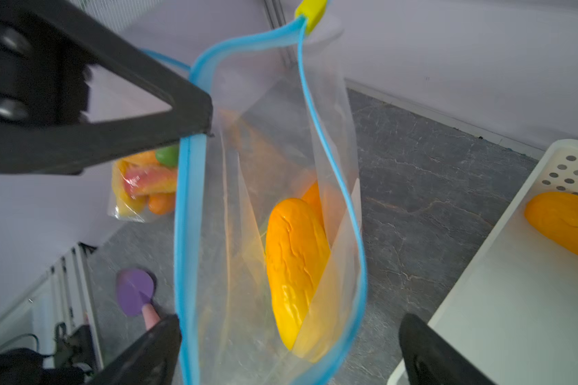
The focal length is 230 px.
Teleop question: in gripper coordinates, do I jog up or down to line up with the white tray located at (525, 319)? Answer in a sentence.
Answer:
In the gripper frame, pointing straight at the white tray located at (525, 319) requires the gripper to move down.
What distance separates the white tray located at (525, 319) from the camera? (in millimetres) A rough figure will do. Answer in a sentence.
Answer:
The estimated depth of the white tray located at (525, 319) from the camera is 259mm.
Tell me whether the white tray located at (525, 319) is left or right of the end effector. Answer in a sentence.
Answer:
The white tray located at (525, 319) lies to the gripper's right.
